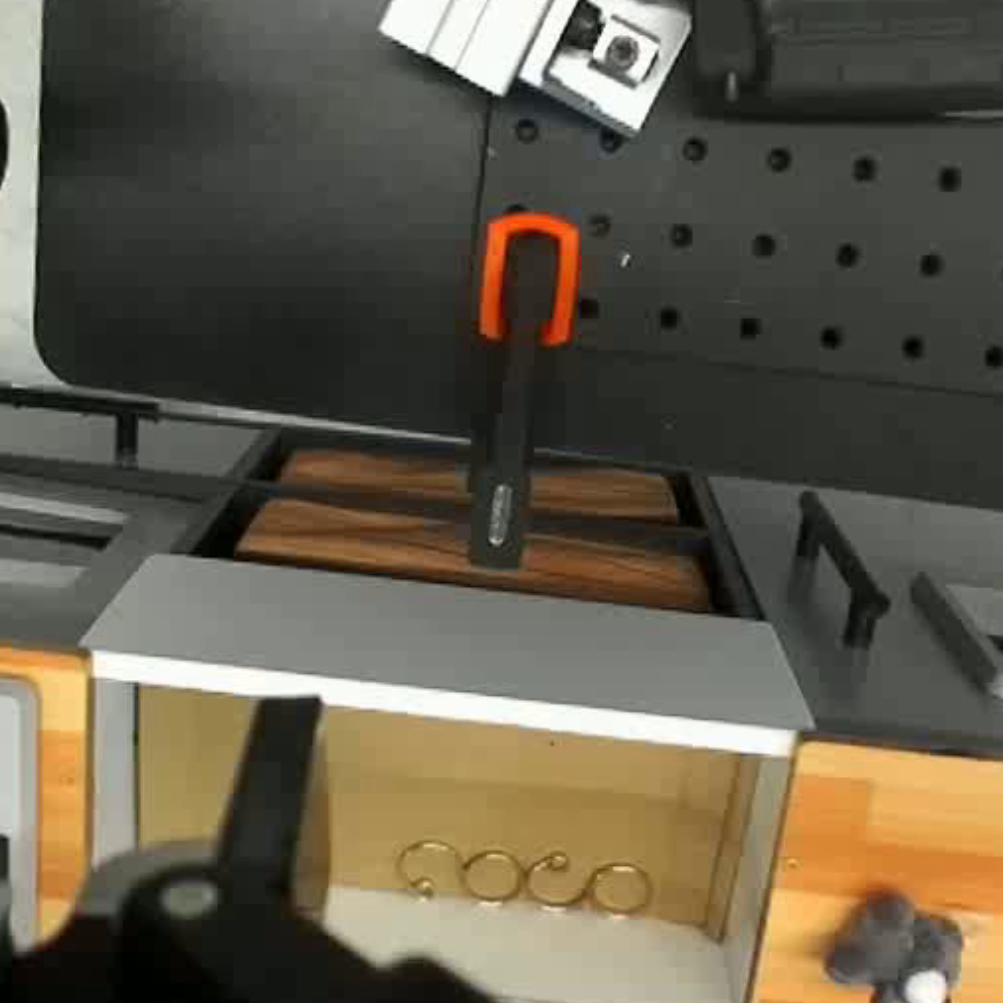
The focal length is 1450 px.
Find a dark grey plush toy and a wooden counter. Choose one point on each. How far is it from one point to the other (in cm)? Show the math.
Dark grey plush toy: pixel (875, 942), depth ≈ 62.8 cm
Wooden counter: pixel (942, 839), depth ≈ 65.2 cm
Difference across the image ≈ 5.5 cm
Depth difference = 65.2 - 62.8 = 2.4 cm
Straight-line distance = sqrt(difference across the image^2 + depth difference^2) = sqrt(5.5^2 + 2.4^2) = 6.0 cm
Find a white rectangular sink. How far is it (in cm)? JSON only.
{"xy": [448, 653], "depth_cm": 73.0}
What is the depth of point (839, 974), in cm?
65.1
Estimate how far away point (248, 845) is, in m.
0.124
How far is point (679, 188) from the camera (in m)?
0.434
